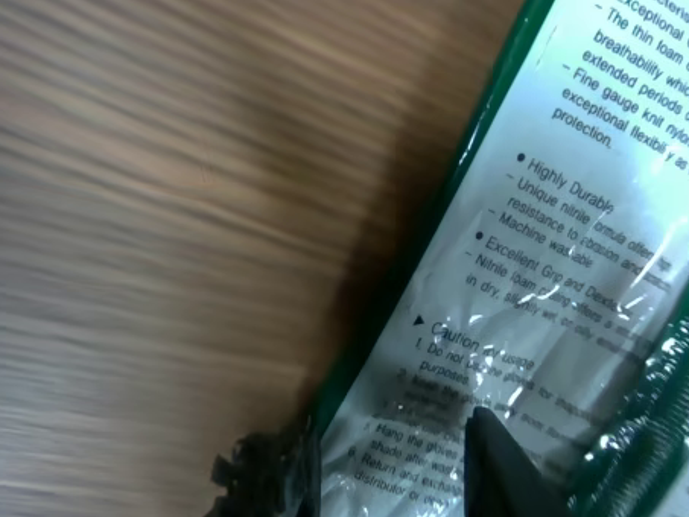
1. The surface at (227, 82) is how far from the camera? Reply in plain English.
Maybe 3.4 in.
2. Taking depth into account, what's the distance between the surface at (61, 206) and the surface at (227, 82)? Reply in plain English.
Close to 1.4 in.
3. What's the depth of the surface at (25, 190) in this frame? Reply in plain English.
About 3.4 in from the camera.
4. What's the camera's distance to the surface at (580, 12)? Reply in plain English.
Close to 3.5 in.
